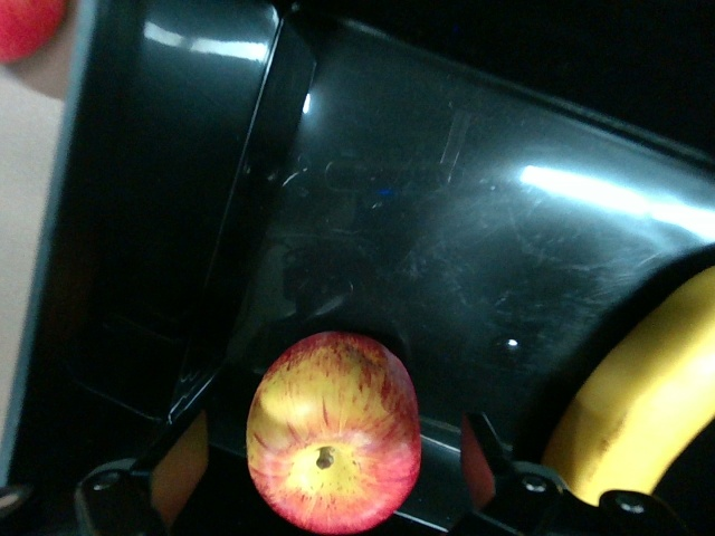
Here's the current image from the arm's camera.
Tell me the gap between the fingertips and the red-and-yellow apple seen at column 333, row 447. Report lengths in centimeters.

About 1.1 centimeters.

